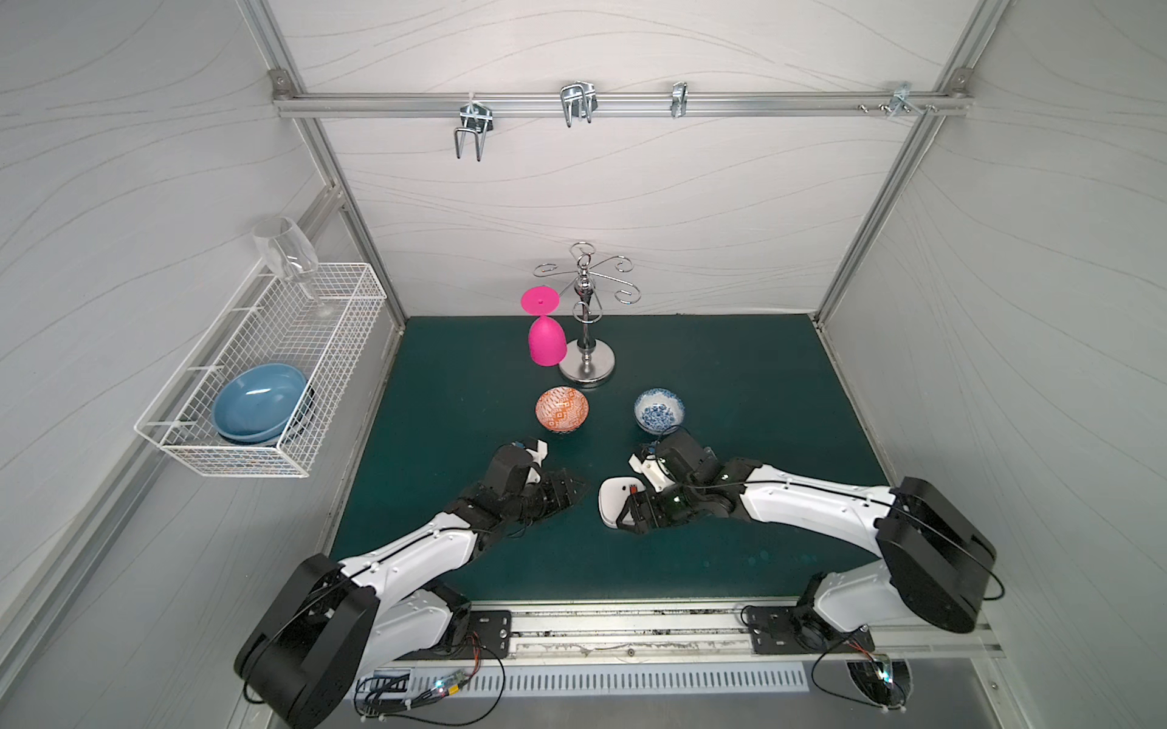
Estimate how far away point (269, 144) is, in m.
0.77
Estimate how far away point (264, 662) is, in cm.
41.4
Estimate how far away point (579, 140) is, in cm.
90.0
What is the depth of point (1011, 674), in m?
0.73
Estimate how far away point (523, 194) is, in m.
0.98
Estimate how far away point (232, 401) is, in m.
0.61
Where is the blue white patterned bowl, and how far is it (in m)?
(657, 411), 1.024 m
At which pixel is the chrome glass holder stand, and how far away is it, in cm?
(586, 360), 111.0 cm
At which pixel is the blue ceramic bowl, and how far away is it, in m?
(254, 402), 0.626 m
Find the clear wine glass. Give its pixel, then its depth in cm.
(293, 259), 70.8 cm
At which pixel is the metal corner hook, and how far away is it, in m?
(901, 98), 0.777 m
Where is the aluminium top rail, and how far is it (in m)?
(287, 104), 0.776 m
